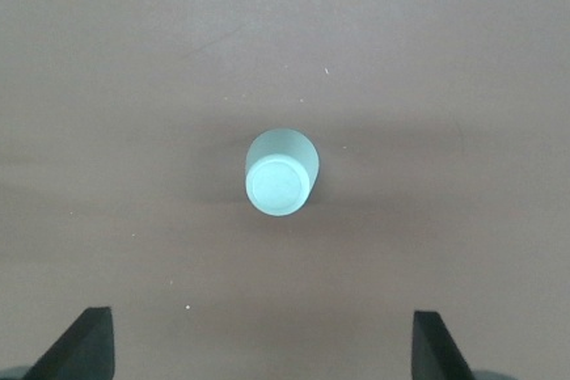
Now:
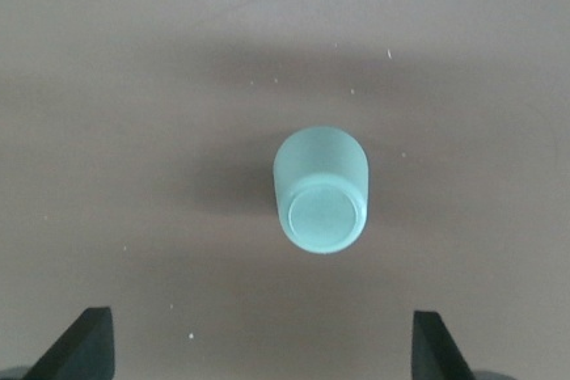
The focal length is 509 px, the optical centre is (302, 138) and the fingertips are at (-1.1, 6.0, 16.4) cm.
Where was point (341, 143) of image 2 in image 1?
[293, 136]
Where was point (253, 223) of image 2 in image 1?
[233, 208]
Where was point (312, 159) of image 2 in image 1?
[269, 146]
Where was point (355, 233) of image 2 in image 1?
[303, 198]
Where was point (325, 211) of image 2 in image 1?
[278, 181]
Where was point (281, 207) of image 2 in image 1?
[247, 183]
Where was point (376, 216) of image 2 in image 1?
[329, 195]
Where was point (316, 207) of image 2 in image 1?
[272, 179]
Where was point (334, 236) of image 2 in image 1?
[287, 200]
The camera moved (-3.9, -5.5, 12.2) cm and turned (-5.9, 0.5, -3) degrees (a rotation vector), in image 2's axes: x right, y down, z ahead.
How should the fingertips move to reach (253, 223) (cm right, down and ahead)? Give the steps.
Match in image 1: (233, 208)
Lens distortion: small
With the camera's turn undone = (233, 208) rotated by (5.9, -0.5, 3) degrees = (227, 151)
Disparity in y = 151 − 223 = -72 px
Pixels from centre = 151 − 138 = 13 px
Depth = (focal length × move down − pixels from centre × move ahead) / disparity = (509 × (-5.5) − 13 × 12.2) / (-72) = (-2799.5 − 158.6) / (-72) = -2958.1 / (-72) = 41.1 cm
Right of the camera = (x − centre x) × depth / focal length = (253 − 302) × 41.1 / 509 = -4.0 cm
Down from the camera = (y − centre y) × depth / focal length = (223 − 138) × 41.1 / 509 = 6.9 cm
From the fingertips = (right, down, depth) − fingertips = (-4.0, 6.9, 41.1) − (-1.1, 6.0, 16.4) = (-2.9, 0.9, 24.7) cm
Between the fingers? no
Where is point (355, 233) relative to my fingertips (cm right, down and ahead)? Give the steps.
Match in image 1: (303, 198)
Lens distortion: small
With the camera's turn undone = (303, 198) rotated by (5.9, -0.5, 3) degrees = (297, 145)
Disparity in y = 145 − 233 = -88 px
Pixels from centre = 145 − 138 = 7 px
Depth = (focal length × move down − pixels from centre × move ahead) / disparity = (509 × (-5.5) − 7 × 12.2) / (-88) = (-2799.5 − 85.4) / (-88) = -2884.9 / (-88) = 32.8 cm
Right of the camera = (x − centre x) × depth / focal length = (355 − 302) × 32.8 / 509 = 3.4 cm
Down from the camera = (y − centre y) × depth / focal length = (233 − 138) × 32.8 / 509 = 6.1 cm
From the fingertips = (right, down, depth) − fingertips = (3.4, 6.1, 32.8) − (-1.1, 6.0, 16.4) = (4.5, 0.1, 16.4) cm
Between the fingers? no
